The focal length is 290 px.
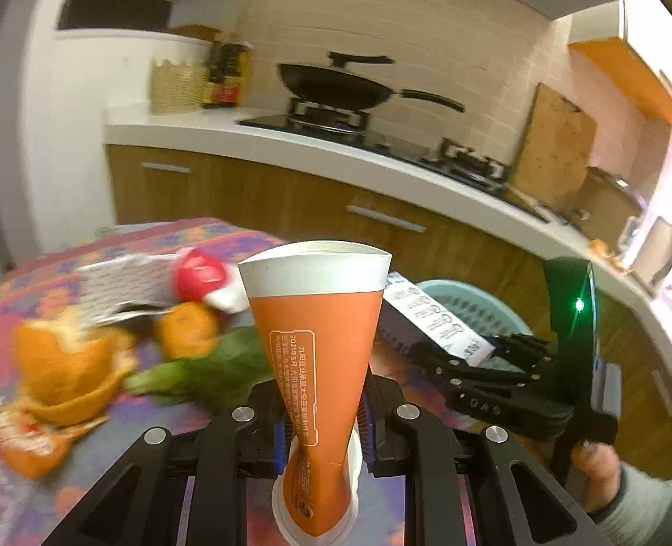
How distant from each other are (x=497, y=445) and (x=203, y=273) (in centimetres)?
25.4

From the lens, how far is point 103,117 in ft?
1.530

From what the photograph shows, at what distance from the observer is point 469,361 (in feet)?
0.678

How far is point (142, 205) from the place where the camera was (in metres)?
0.608

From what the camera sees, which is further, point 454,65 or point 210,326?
point 454,65

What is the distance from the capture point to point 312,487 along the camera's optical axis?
75mm

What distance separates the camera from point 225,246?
358mm

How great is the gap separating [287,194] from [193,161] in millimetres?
220

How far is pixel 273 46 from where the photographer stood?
2.734 feet

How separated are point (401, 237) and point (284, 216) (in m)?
0.234

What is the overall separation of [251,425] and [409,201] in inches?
18.92

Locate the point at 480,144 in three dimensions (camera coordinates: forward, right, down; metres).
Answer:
(0.914, 0.537, -0.482)

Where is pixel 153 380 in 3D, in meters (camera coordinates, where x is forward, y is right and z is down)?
(0.174, -0.135, 0.079)

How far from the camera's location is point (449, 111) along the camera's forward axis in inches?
34.55

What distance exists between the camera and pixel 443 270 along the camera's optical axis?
1.883 ft

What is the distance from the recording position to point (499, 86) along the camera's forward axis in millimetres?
775

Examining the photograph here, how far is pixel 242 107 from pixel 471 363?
111.9 cm

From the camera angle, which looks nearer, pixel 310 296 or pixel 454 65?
pixel 310 296

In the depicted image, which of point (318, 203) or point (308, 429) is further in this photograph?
point (318, 203)

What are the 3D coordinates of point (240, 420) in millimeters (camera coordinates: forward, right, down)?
(74, -28, 43)

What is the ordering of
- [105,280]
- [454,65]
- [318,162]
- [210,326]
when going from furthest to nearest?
1. [454,65]
2. [318,162]
3. [210,326]
4. [105,280]

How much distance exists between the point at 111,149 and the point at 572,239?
1.162m

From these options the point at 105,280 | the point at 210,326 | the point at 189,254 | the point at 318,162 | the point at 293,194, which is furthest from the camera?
the point at 293,194
